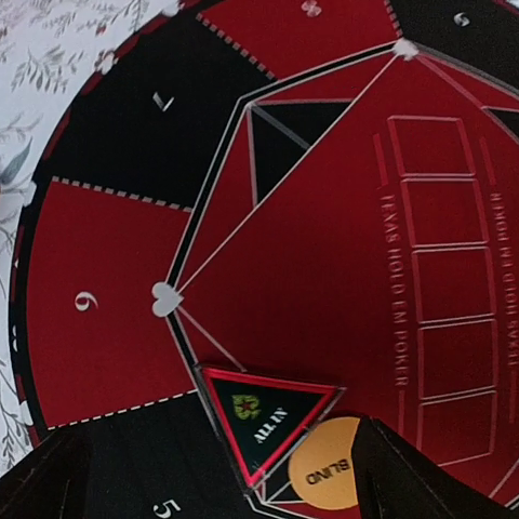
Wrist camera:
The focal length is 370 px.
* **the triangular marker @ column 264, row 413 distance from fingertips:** 7 cm.
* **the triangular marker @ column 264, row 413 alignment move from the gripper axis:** Right by 2 cm, down by 4 cm.
